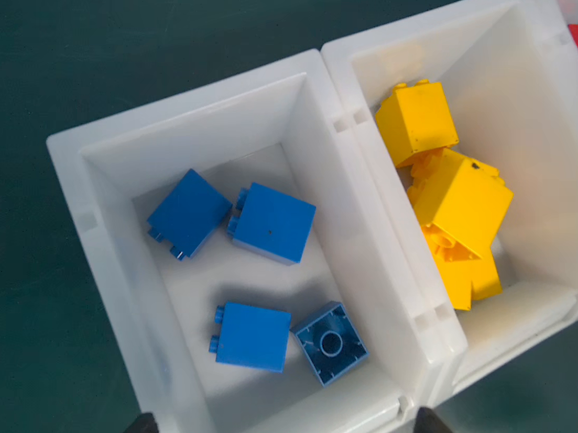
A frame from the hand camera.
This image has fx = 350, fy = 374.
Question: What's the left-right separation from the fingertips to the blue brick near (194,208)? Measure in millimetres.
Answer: 50 millimetres to the left, approximately.

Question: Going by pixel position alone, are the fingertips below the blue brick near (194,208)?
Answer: Yes.

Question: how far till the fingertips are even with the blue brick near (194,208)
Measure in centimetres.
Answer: Approx. 12.3 centimetres.

